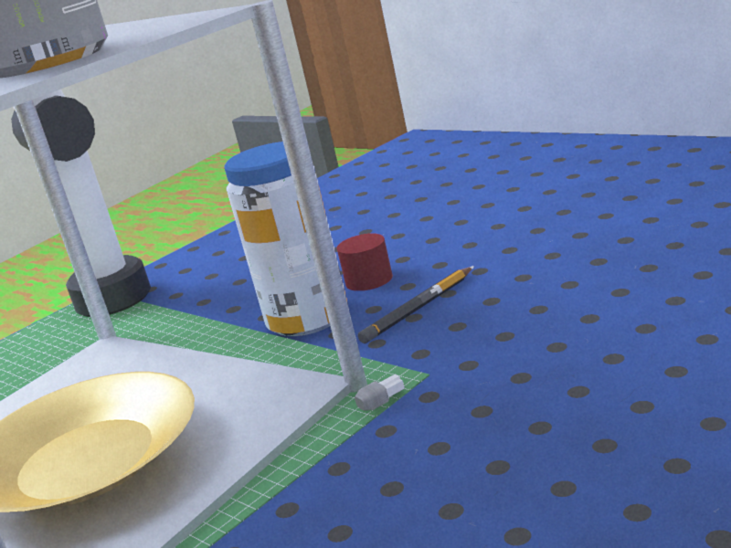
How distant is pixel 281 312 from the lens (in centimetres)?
77.7

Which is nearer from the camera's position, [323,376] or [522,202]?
[323,376]

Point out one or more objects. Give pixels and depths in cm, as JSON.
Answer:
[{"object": "pencil", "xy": [412, 305], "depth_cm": 78.0}, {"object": "plug", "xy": [378, 393], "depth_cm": 65.2}]

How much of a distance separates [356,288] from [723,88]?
458 mm

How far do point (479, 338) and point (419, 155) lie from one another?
0.52 m

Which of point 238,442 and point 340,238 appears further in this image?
point 340,238

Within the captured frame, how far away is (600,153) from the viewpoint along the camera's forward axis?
105.2 cm

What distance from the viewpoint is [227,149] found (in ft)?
15.25

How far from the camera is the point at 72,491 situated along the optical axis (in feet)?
2.04

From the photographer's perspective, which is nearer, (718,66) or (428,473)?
(428,473)

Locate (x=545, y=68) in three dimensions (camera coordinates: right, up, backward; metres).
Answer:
(0.215, 0.244, -1.133)

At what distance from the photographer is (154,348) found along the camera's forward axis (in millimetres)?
812

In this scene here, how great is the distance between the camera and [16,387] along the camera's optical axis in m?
0.82

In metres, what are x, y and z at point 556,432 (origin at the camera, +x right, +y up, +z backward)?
(0.118, -0.098, -0.586)

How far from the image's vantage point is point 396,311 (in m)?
0.77

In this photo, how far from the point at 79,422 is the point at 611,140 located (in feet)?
2.22

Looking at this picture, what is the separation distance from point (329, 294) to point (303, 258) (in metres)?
0.11

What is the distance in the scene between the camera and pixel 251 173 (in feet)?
2.40
